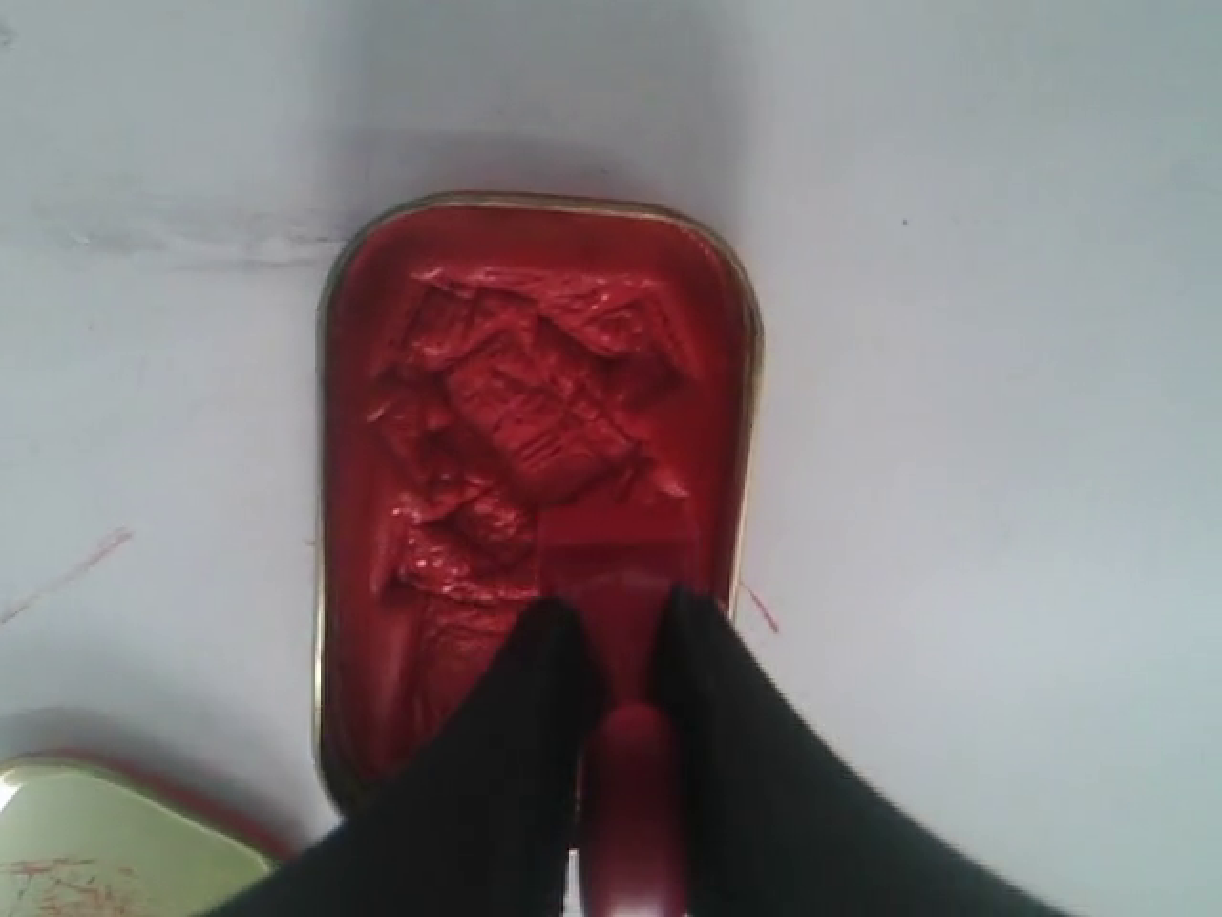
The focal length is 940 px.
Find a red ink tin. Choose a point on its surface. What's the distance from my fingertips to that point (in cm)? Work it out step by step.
Where the fingertips would meet: at (620, 666), depth ~ 12.0 cm
Red ink tin: at (531, 354), depth ~ 19.1 cm
Forward = object depth - fingertip depth = 19.1 - 12.0 = 7.1 cm
Right of the fingertips ~ -1.7 cm
Down from the fingertips ~ -4.4 cm
Distance = sqrt(forward**2 + right**2 + down**2) = sqrt(7.1**2 + (-1.7)**2 + (-4.4)**2) = 8.5 cm
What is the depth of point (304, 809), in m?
0.212
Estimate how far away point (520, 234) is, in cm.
18.3
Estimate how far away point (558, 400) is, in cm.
19.3
